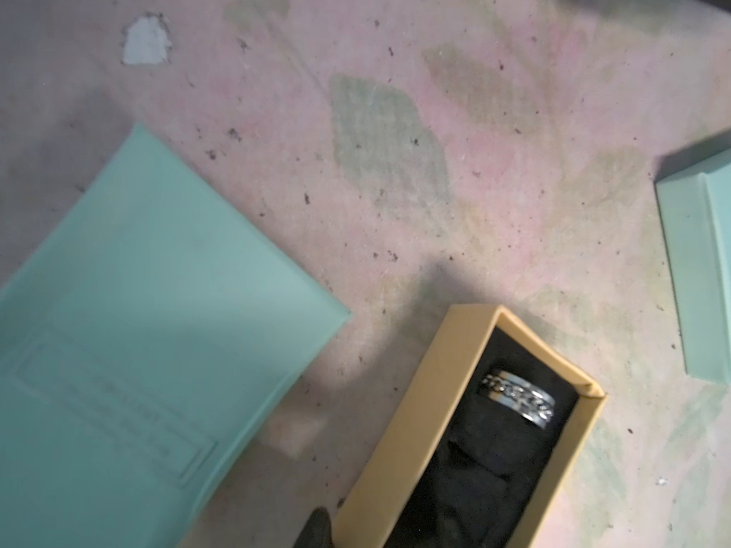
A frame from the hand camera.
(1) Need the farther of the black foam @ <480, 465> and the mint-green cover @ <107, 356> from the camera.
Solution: black foam
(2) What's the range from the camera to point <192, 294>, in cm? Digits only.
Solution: 7
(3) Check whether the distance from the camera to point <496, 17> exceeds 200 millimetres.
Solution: no
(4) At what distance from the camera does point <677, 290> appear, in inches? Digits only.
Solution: 5
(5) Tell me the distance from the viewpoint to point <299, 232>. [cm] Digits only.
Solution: 10
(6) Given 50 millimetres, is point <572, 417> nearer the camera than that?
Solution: no
